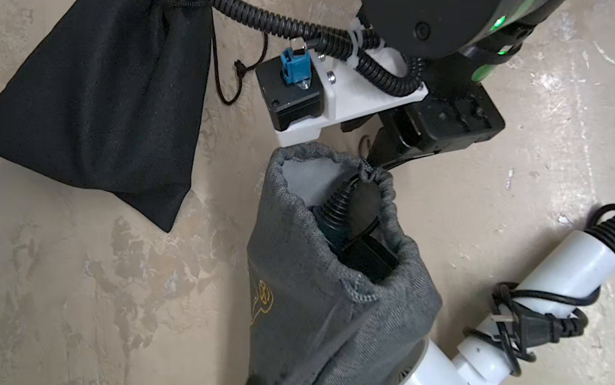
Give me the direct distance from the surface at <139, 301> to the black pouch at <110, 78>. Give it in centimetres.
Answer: It comes to 21.0 cm.
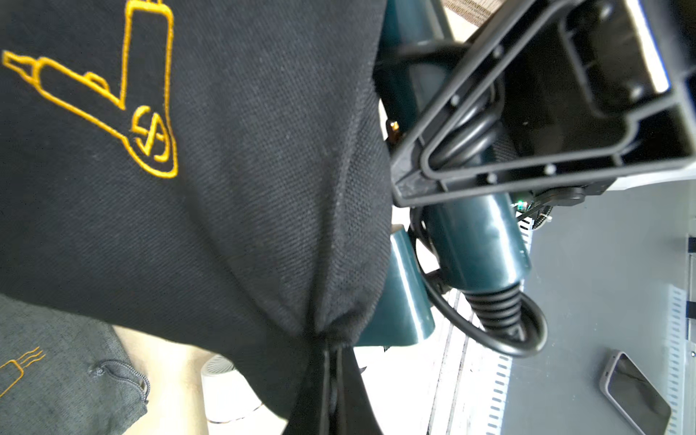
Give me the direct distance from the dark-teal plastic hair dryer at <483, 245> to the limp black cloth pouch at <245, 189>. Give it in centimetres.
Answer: It comes to 8.0 cm.
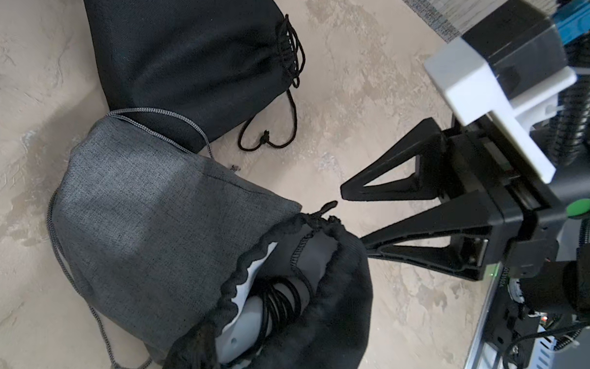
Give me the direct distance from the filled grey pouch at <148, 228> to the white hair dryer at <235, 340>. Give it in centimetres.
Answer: It comes to 11.6 cm.
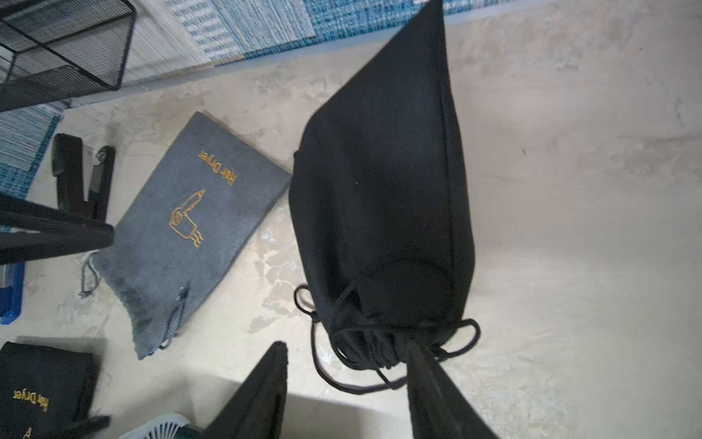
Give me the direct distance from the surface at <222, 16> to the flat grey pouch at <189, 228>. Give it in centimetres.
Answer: It comes to 29.2 cm.
